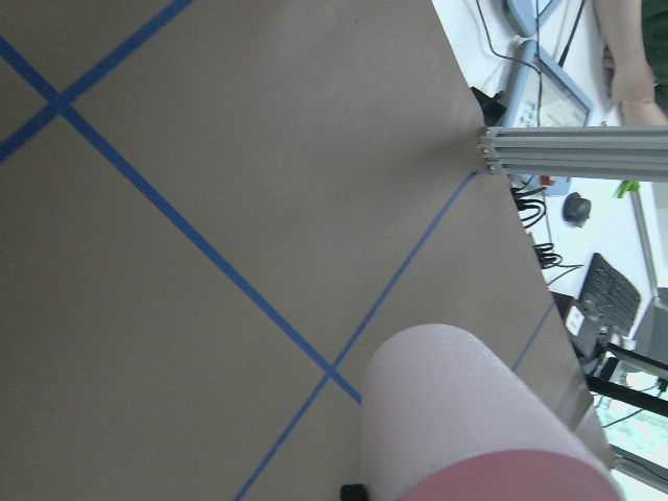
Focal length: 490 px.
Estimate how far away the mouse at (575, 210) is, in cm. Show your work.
True size ≈ 6.0 cm
Edges: (569, 221), (583, 198)
Apparent size = √((583 − 569)² + (221 − 198)²) = 27 px
Depth = focal length × true size ÷ apparent size = 490 × 6.0 ÷ 27 = 108.9 cm
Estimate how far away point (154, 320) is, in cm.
43.2
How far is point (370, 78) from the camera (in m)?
0.543
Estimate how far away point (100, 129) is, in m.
0.377
